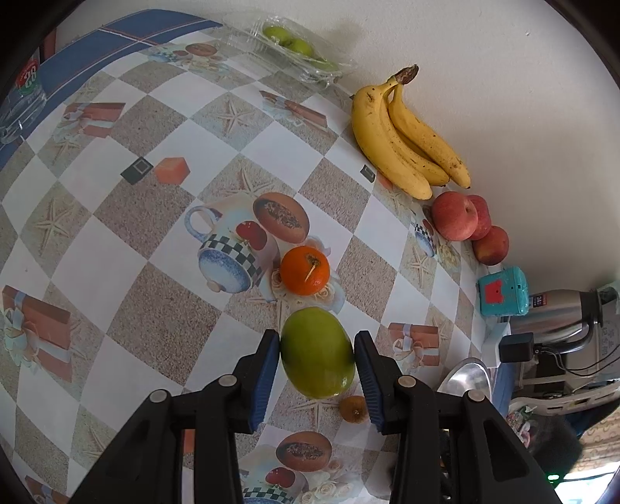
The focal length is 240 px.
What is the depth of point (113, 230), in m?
0.126
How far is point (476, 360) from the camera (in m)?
0.252
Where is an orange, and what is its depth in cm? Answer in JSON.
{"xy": [304, 268], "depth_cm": 16.2}
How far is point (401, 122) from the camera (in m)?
0.259
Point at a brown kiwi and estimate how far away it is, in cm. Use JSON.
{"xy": [353, 412], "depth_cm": 16.4}
